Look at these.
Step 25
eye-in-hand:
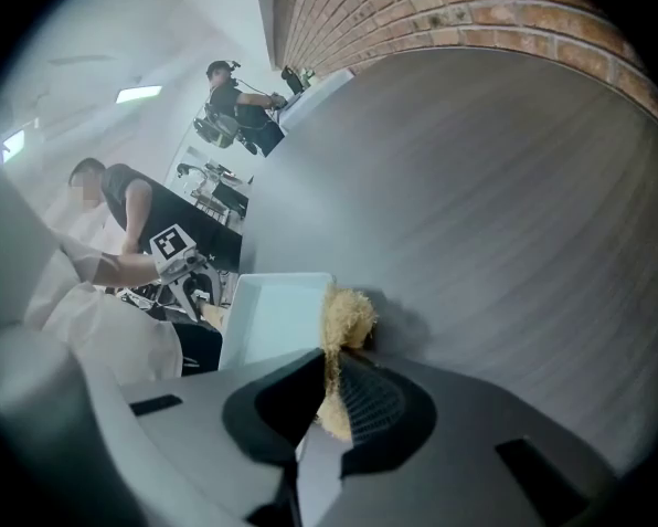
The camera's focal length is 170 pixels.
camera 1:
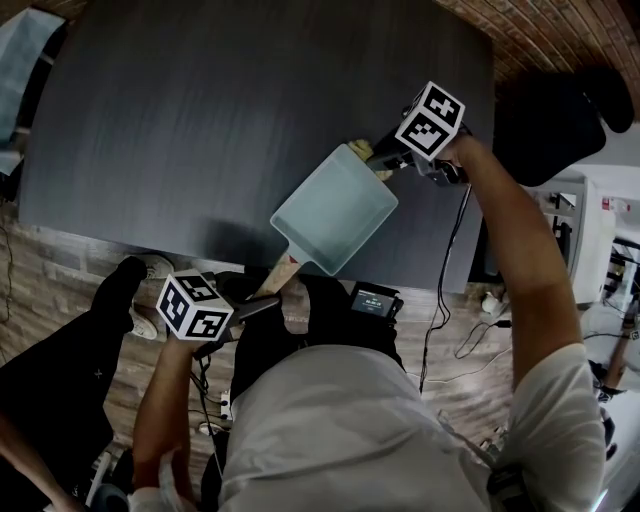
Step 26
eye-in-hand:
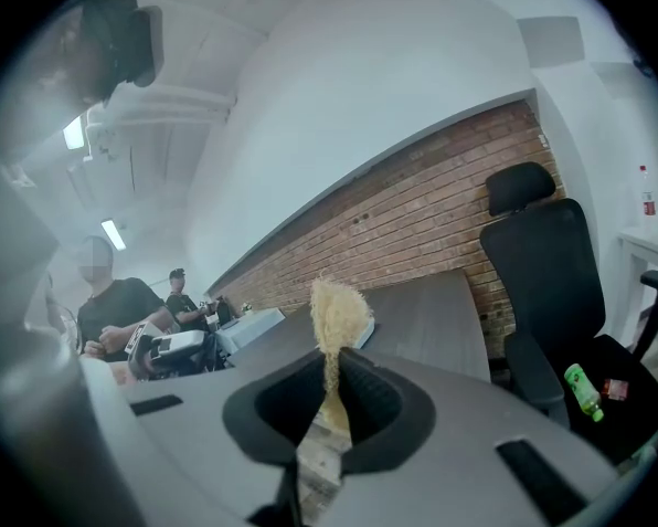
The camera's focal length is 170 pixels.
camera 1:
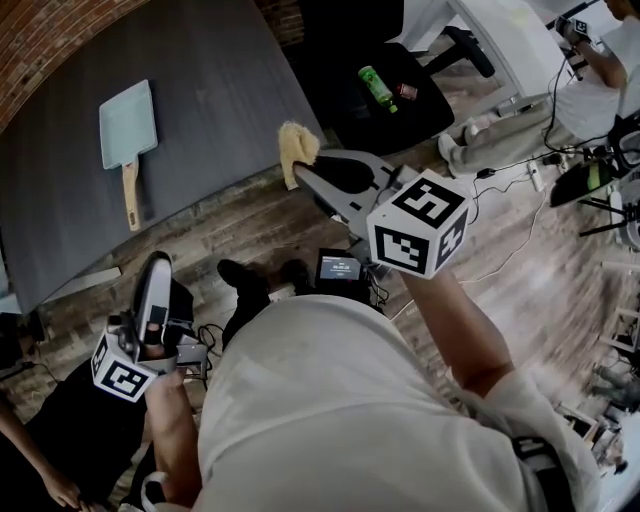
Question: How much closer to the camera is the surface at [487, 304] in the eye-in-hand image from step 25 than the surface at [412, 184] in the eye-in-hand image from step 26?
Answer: 66.1 cm

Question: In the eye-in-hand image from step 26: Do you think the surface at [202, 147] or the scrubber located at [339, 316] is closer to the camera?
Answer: The scrubber located at [339, 316]

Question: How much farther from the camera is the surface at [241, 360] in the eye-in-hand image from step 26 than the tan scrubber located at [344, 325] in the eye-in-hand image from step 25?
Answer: 68.8 cm

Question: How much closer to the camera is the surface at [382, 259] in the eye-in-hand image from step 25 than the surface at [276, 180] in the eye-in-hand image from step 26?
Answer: 92.6 cm

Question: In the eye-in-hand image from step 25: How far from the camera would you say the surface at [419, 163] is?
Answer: 16.4 cm

